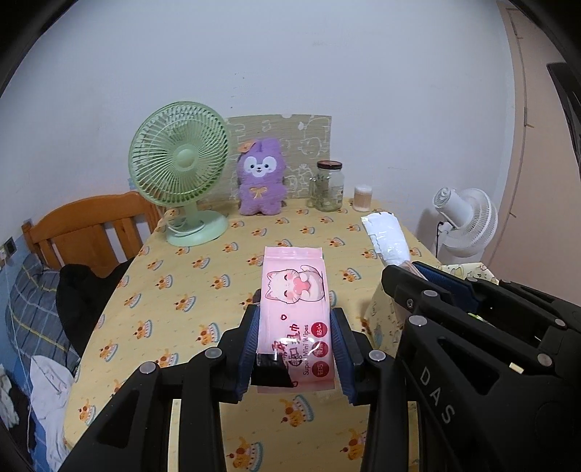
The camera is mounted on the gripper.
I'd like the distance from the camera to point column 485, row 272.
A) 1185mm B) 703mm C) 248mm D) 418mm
C)
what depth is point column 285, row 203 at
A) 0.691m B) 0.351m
A)
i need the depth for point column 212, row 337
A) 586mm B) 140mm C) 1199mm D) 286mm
D)
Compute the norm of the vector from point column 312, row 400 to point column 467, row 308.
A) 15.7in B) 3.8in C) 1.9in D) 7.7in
D)
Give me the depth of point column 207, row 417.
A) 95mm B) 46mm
B)
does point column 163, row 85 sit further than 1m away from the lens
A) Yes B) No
B)
